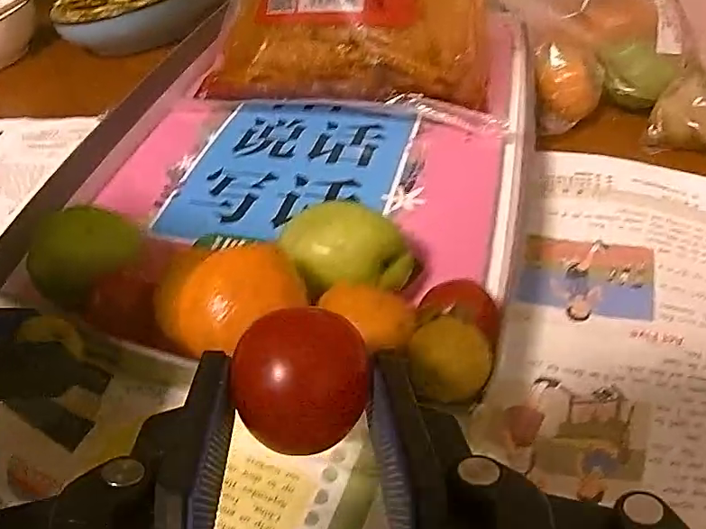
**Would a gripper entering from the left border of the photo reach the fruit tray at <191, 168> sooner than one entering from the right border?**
yes

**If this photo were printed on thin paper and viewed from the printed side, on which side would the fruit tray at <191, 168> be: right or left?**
left

